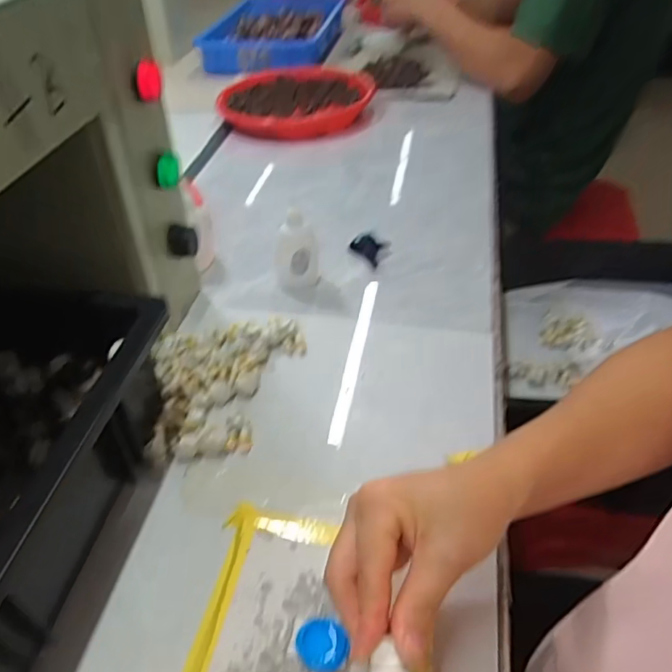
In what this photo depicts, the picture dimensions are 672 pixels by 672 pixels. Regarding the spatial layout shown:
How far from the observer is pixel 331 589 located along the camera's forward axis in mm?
265

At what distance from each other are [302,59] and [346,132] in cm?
33.2

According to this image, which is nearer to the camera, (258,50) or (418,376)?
(418,376)

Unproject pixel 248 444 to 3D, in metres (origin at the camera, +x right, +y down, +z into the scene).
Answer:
(-0.068, 0.084, 0.405)

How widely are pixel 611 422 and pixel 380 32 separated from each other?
3.639 ft

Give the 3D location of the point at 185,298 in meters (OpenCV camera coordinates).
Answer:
(-0.157, -0.037, 0.556)

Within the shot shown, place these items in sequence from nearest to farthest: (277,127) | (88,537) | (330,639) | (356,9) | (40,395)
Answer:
1. (330,639)
2. (88,537)
3. (40,395)
4. (277,127)
5. (356,9)

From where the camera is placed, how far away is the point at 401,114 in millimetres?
963

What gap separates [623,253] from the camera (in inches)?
30.94

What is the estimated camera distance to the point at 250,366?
1.554 ft

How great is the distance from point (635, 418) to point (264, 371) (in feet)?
0.896

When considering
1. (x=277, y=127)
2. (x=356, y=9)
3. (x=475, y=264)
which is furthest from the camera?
(x=356, y=9)

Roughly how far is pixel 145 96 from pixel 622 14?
798 mm

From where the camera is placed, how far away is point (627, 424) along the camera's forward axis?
33.5 cm

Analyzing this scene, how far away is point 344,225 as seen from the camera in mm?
654

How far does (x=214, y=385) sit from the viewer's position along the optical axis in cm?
43.9

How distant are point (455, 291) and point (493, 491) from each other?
12.89 inches

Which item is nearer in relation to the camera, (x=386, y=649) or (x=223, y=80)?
(x=386, y=649)

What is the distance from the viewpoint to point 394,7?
3.782ft

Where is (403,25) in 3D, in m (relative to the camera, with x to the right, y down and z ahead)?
(0.129, -0.628, 1.218)

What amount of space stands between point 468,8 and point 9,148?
1.257 metres

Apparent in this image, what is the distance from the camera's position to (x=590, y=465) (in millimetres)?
323
